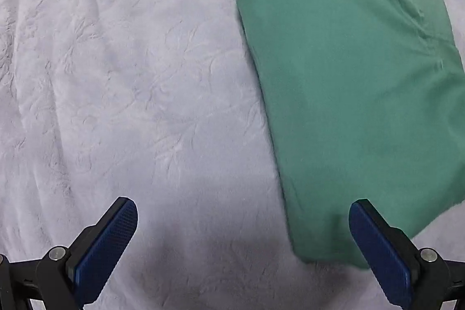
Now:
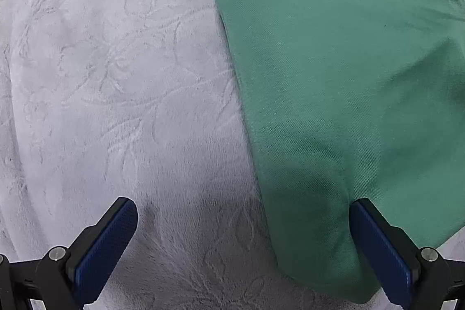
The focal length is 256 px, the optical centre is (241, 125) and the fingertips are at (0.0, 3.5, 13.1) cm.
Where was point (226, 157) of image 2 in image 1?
[250, 165]
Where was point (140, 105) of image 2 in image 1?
[181, 123]
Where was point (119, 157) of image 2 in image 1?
[164, 164]
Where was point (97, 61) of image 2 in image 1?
[142, 86]
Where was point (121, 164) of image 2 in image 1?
[167, 169]
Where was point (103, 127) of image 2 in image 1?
[151, 139]
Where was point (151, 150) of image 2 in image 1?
[191, 159]
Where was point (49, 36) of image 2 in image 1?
[94, 59]
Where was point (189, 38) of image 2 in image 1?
[221, 72]
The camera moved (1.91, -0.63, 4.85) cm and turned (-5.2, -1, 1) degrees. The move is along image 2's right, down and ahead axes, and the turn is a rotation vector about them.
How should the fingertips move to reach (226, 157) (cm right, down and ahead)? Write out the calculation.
Same point in image 1: (250, 165)
Lens distortion: small
Corrected for the turn = (250, 165) rotated by (5.2, 1, -1) degrees = (255, 141)
Shift in x = 255 - 226 = 29 px
Pixels from centre = 255 - 241 = 14 px
Depth = (focal length * move right - pixels from centre * move ahead) / shift = (256 * 1.91 - 14 * 4.85) / 29 = (488.96 - 67.9) / 29 = 421.06 / 29 = 14.5 cm
Right of the camera = (x - centre x) * depth / focal length = (226 - 241) * 14.5 / 256 = -0.8 cm
Down from the camera = (y - centre y) * depth / focal length = (157 - 125) * 14.5 / 256 = 1.8 cm
From the fingertips = (right, down, depth) - fingertips = (-0.8, 1.8, 14.5) - (0.0, 3.5, 13.1) = (-0.8, -1.7, 1.4) cm
Is that point where the fingertips would close? no
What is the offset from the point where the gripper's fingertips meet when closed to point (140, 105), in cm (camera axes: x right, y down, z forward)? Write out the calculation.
Same point in image 1: (181, 123)
Lens distortion: too large to triangulate
Depth: about 14.4 cm
Right of the camera: about -6.0 cm
Down from the camera: about -1.2 cm
From the fingertips = (right, down, depth) - fingertips = (-6.0, -1.2, 14.4) - (0.0, 3.5, 13.1) = (-6.0, -4.7, 1.3) cm
Is that point where the fingertips would close? no
